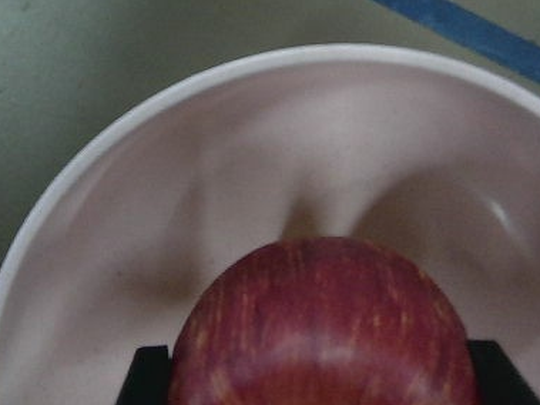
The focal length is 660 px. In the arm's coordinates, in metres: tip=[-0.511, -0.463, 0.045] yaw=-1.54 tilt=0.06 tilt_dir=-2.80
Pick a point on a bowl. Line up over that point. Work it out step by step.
Bowl: at (412, 151)
Spot straight below the gripper: (314, 372)
Offset right in the image ≈ 0.033 m
Offset up in the image ≈ 0.045 m
Image right, in the arm's axes = (cos(yaw), sin(yaw)) = (cos(-1.54), sin(-1.54)) = (0.031, -1.000)
Image up, in the arm's axes = (-sin(yaw), cos(yaw)) = (1.000, 0.031)
Move = offset right × image right + offset up × image up = 0.033 × (0.031, -1.000) + 0.045 × (1.000, 0.031) = (0.046, -0.032) m
New position = tip + move = (-0.511, -0.463) + (0.046, -0.032) = (-0.465, -0.495) m
Length of the move = √(0.046² + (-0.032)²) = 0.056 m
Lined up before moving (within 0.02 m)? 0.056 ≥ 0.02, so no
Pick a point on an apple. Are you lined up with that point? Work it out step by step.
Apple: at (321, 362)
Spot straight below the gripper: (314, 372)
Offset right in the image ≈ -0.002 m
Offset up in the image ≈ 0.019 m
Image right, in the arm's axes = (cos(yaw), sin(yaw)) = (cos(-1.54), sin(-1.54)) = (0.031, -1.000)
Image up, in the arm's axes = (-sin(yaw), cos(yaw)) = (1.000, 0.031)
Move = offset right × image right + offset up × image up = -0.002 × (0.031, -1.000) + 0.019 × (1.000, 0.031) = (0.019, 0.003) m
New position = tip + move = (-0.511, -0.463) + (0.019, 0.003) = (-0.492, -0.460) m
Length of the move = √(0.019² + 0.003²) = 0.019 m
Lined up (within 0.02 m)? 0.019 < 0.02, so yes
